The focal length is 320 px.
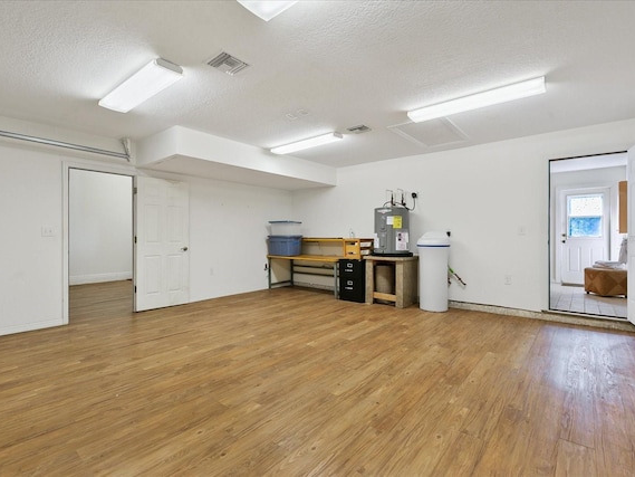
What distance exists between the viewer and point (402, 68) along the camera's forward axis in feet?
8.64

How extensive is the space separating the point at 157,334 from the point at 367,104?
3.49 meters

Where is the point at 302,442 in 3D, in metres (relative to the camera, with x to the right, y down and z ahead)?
(-0.08, 1.13, 1.75)

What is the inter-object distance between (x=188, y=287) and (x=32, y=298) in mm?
2011

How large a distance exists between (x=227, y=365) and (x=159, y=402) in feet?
2.22

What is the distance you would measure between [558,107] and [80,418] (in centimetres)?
505

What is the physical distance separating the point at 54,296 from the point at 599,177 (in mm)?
10291

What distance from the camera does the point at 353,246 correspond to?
5585 mm

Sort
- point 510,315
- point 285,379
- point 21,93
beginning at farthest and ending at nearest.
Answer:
1. point 510,315
2. point 21,93
3. point 285,379

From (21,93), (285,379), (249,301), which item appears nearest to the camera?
(285,379)

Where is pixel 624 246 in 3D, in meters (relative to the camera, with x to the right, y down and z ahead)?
(5.60, 0.14, 5.97)

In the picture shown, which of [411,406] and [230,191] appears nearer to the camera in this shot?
[411,406]

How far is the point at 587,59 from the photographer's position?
2531 mm

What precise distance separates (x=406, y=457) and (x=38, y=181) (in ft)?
16.1

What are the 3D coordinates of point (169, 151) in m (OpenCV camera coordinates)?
(-1.92, -1.12, 4.03)

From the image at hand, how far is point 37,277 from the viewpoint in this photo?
3.86 m

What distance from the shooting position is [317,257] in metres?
6.15

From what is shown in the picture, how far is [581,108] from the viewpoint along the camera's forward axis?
3.53 m

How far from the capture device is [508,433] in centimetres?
185

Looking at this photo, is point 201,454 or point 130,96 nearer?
point 201,454

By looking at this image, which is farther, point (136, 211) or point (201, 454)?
point (136, 211)

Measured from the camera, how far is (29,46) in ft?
7.31

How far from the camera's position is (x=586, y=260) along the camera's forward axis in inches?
281
